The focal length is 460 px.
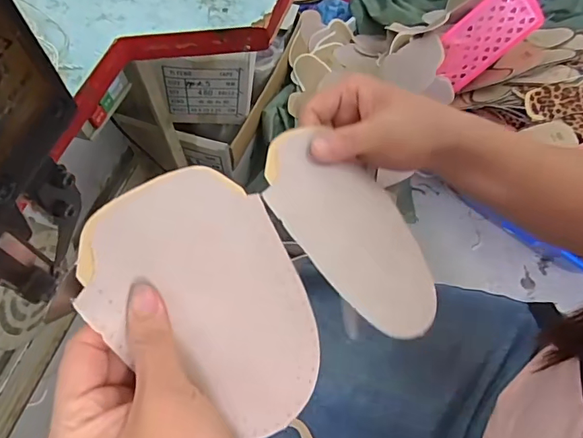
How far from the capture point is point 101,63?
471 millimetres

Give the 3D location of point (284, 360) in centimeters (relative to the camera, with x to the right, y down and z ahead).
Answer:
(-0.4, 7.4, 24.2)

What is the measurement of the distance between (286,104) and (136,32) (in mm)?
705

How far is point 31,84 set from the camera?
135 mm

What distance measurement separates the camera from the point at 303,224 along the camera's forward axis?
263 millimetres

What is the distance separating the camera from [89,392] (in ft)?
0.623

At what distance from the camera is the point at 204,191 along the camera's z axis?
0.241 meters

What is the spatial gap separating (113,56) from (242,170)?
2.421ft

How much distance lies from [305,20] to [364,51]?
0.610ft

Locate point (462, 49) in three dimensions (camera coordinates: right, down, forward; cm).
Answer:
(37.1, -36.8, 99.1)

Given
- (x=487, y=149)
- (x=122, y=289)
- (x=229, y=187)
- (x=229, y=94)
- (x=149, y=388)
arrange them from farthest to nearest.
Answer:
(x=229, y=94)
(x=487, y=149)
(x=229, y=187)
(x=122, y=289)
(x=149, y=388)

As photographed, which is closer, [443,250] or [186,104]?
[186,104]

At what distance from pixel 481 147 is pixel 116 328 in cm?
27.1

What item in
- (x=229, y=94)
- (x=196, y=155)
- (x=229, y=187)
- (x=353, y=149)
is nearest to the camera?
(x=229, y=187)

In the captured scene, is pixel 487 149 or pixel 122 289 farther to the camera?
pixel 487 149

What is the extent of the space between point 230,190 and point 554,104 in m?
0.916

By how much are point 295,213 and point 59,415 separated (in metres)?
0.150

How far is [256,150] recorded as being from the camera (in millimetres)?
1208

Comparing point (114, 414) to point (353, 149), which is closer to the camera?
point (114, 414)

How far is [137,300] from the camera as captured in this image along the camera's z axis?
20.6 cm

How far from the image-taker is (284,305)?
9.74 inches

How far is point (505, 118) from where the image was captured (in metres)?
0.967

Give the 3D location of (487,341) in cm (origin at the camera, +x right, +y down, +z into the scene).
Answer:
(18.9, 11.8, 45.4)
